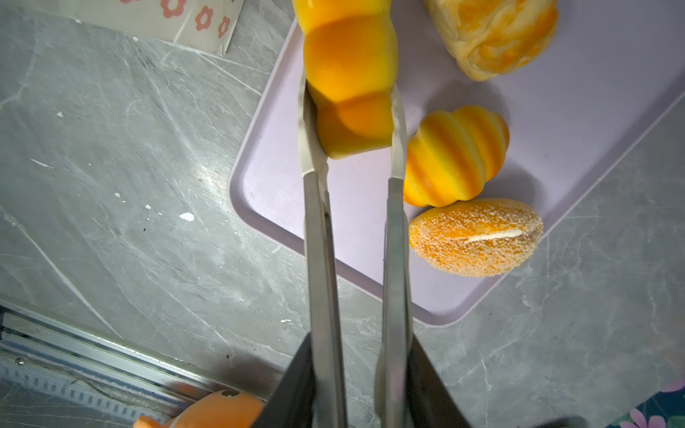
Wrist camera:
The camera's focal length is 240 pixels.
> Which is closer: the pale glazed braided roll near (492, 33), the oval seeded roll near (476, 237)?
pale glazed braided roll
> Which is closer: the surface at (556, 361), the blocky golden-orange toy loaf near (348, 55)?
blocky golden-orange toy loaf near (348, 55)
> Which is closer: the round ridged yellow-orange bun near (456, 155), the surface at (622, 143)?
round ridged yellow-orange bun near (456, 155)
> Which is closer: the surface at (622, 392), the surface at (309, 391)?
surface at (309, 391)
> Which is closer: the surface at (613, 214), the surface at (314, 31)?
surface at (314, 31)
> Tell me the distance between the camera and the surface at (429, 122). Report lengths in inches. Leave out the unit.
6.8
